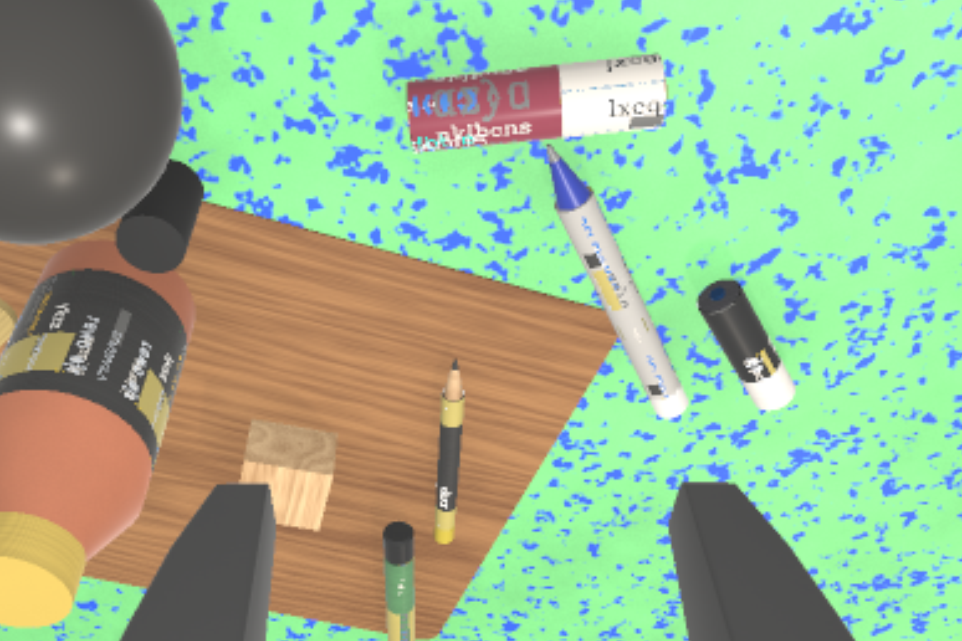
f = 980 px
- In image terms, is the cap left of the end effector? (Y/N)
- Y
- to reach the block do the jaws go right? (Y/N)
- N
- What's the forward offset of the point at (x=742, y=88) from the fingertips along the tool axis?
- 14.5 cm
- How far is it, along the gripper's heading, from the fingertips to the marker at (x=615, y=286)?
- 13.2 cm
- What distance lies between the pen at (x=448, y=455) and the tips of the gripper?
- 19.4 cm
- lateral delta fingertips to the ball
- left 8.8 cm
- Euclidean distance, fingertips → the bottle?
- 13.0 cm
- I want to know the distance between the gripper fingertips and the battery at (x=535, y=103).
- 13.1 cm
